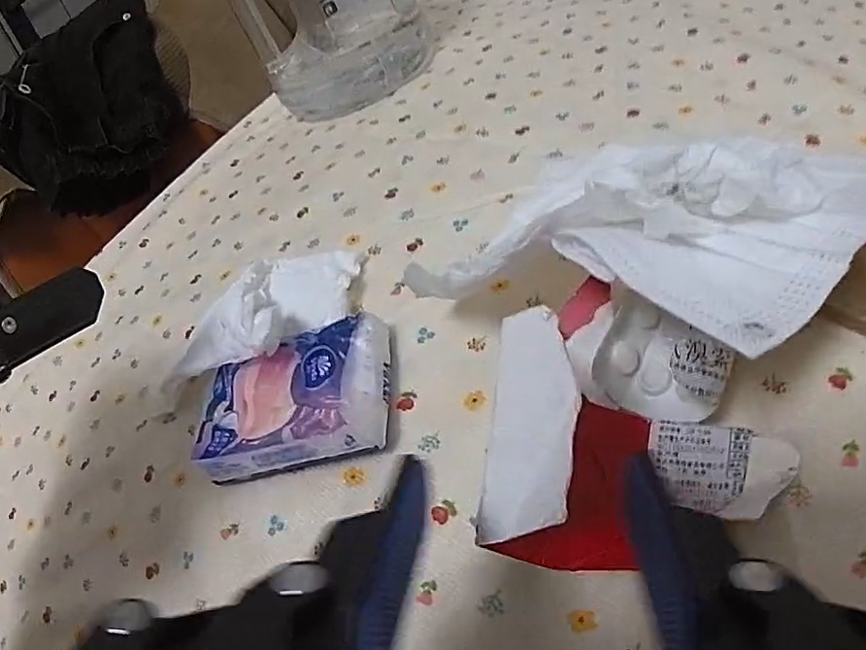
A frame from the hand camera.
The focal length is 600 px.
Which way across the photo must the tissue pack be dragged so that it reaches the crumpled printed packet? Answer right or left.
right
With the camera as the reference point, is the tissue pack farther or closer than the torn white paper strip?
farther
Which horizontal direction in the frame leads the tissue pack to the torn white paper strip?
right
